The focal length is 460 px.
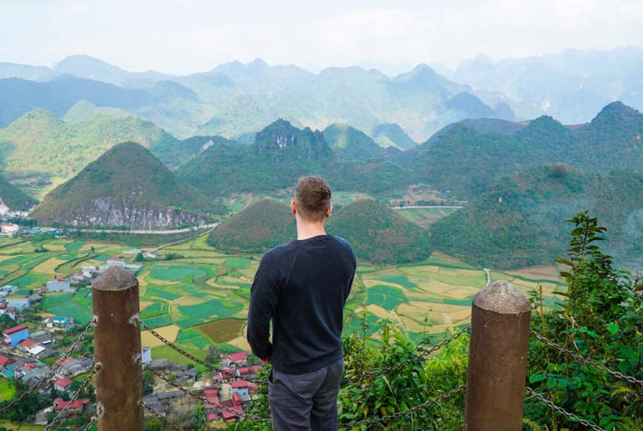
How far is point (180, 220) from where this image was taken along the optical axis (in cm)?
4459

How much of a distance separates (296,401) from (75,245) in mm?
37861

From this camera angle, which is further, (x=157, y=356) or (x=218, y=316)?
(x=218, y=316)

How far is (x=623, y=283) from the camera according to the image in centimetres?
337

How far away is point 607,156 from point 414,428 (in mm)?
59401

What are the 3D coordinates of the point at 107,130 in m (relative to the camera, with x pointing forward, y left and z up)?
(78.62, 36.79, 14.62)

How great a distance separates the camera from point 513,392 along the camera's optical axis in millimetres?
2176

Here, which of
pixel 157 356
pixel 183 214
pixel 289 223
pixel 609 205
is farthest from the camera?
pixel 183 214

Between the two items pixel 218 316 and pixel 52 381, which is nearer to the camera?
pixel 52 381

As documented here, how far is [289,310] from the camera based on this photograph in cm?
212

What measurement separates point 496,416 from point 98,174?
53529 millimetres

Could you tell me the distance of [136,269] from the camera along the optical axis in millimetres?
28375

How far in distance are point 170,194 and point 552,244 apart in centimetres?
3637

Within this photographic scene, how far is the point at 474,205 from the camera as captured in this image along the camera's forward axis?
1475 inches

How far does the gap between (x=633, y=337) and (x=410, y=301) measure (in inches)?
844

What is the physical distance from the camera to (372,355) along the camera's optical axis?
3730 millimetres

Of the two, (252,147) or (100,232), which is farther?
(252,147)

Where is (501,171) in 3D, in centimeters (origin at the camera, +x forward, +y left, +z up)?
(5725, -2249, 550)

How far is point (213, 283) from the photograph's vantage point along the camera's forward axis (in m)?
27.1

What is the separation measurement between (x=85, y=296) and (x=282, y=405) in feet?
80.2

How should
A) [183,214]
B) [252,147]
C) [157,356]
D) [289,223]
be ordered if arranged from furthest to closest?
[252,147] → [183,214] → [289,223] → [157,356]

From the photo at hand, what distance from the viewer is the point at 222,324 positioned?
20.7 metres

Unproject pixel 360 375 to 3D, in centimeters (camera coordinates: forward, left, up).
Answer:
(335, -29, -117)
